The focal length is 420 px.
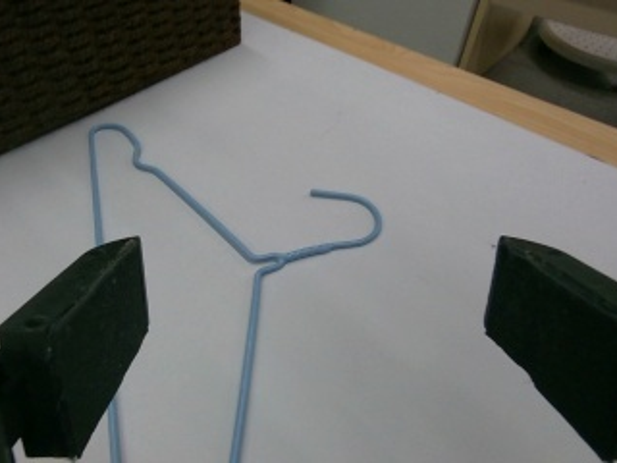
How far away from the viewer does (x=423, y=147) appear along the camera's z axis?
36.2 cm

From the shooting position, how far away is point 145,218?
0.299m

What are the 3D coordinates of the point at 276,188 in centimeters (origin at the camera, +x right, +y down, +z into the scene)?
(-2.5, -3.4, 32.5)

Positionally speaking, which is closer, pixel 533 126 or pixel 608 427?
pixel 608 427

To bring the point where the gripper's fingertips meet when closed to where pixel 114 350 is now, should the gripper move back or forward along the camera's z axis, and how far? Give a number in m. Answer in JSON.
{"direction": "back", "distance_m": 0.034}

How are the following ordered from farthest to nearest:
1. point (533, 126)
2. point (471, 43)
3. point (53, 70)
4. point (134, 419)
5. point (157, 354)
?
point (471, 43) > point (533, 126) > point (53, 70) > point (157, 354) > point (134, 419)

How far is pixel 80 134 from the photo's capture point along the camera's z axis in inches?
14.22

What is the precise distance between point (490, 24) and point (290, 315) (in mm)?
1447

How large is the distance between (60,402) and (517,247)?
91mm

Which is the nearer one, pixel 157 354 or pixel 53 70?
pixel 157 354

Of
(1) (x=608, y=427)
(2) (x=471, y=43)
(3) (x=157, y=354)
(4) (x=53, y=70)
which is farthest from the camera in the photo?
(2) (x=471, y=43)

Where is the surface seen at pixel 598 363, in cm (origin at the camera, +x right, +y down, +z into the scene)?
(4.8, 2.2, 7.3)

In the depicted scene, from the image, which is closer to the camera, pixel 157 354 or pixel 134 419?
pixel 134 419

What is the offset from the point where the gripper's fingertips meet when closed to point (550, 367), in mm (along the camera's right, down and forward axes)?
(45, 19, -30)

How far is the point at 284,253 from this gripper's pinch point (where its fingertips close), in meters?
0.170

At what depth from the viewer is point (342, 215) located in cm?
30.8

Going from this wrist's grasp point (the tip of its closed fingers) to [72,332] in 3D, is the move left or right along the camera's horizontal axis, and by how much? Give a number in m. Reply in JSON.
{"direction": "left", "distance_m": 0.039}

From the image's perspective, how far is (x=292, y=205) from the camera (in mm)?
313

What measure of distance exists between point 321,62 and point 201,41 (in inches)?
5.05

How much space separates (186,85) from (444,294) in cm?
31.8

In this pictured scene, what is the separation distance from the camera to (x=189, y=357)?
23.2cm

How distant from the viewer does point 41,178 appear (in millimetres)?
322

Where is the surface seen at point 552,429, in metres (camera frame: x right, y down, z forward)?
(0.121, 0.099, 0.217)

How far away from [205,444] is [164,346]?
0.060m

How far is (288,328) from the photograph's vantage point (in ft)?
0.810

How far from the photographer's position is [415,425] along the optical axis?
0.215 meters

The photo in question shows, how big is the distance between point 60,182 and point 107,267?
0.294 m
